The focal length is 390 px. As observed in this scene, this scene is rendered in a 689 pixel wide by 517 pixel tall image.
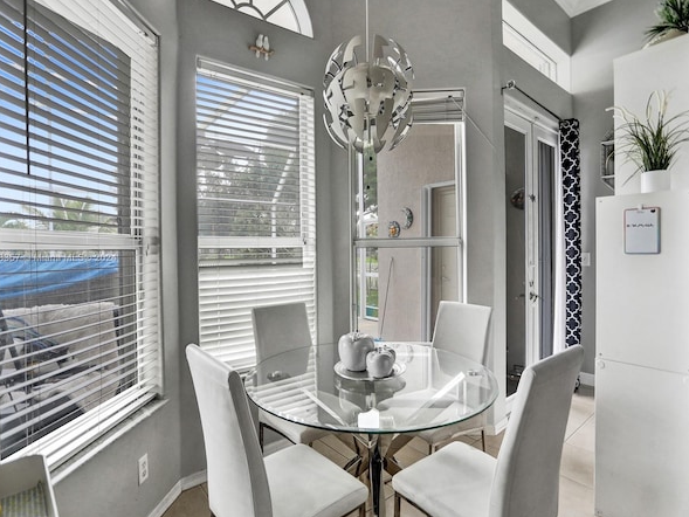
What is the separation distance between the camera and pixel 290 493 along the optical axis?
1.44 meters

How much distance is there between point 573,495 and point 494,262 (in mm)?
1441

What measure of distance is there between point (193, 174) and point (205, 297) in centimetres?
73

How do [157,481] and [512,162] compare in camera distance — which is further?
[512,162]

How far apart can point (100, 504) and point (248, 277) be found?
1.35 meters

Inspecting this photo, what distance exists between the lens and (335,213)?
113 inches

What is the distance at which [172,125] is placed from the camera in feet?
7.12

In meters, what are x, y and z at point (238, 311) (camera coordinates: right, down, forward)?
(-0.68, 0.34, 2.51)

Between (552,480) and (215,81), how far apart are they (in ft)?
8.47

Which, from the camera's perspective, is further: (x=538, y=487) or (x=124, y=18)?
(x=124, y=18)

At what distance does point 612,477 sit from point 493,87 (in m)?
2.45

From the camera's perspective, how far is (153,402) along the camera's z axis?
205 centimetres

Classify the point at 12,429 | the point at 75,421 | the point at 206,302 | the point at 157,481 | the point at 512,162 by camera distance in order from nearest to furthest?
1. the point at 12,429
2. the point at 75,421
3. the point at 157,481
4. the point at 206,302
5. the point at 512,162

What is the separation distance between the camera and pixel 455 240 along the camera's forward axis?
9.42ft

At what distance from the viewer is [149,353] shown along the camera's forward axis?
206cm

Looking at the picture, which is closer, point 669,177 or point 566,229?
point 669,177

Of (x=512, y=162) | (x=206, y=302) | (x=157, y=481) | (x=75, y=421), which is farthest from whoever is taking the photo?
(x=512, y=162)

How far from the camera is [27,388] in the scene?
53.2 inches

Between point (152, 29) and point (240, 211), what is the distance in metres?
1.04

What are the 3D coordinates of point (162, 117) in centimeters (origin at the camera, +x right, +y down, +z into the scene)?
(-97, -75, 209)

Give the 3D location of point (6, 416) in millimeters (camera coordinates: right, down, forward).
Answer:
(-1101, 516, 1273)

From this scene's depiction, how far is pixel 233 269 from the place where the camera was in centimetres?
248

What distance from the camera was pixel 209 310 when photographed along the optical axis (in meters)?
2.38
